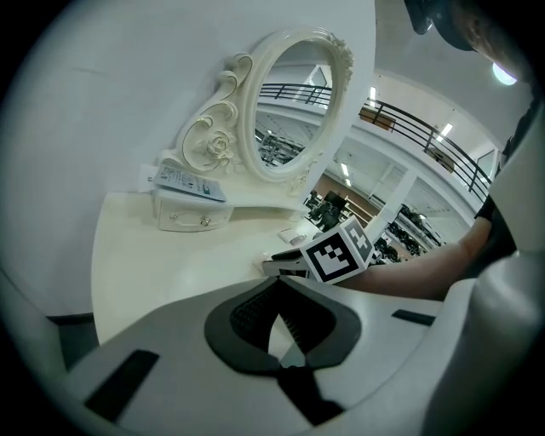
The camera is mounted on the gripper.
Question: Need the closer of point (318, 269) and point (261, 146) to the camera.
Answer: point (318, 269)

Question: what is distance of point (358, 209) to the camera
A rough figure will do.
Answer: 407 centimeters

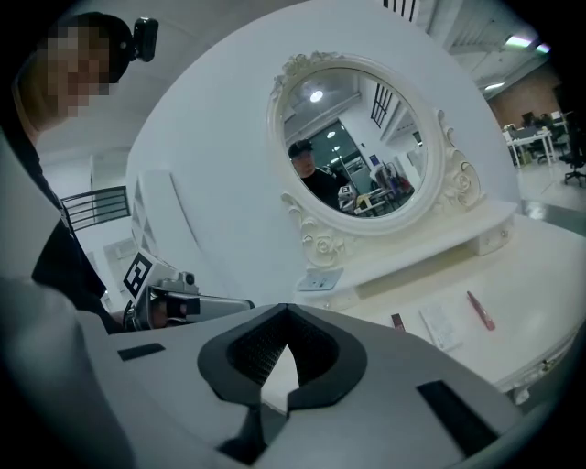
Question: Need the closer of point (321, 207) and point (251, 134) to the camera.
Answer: point (321, 207)

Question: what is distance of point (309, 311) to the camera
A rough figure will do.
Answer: 9 centimeters

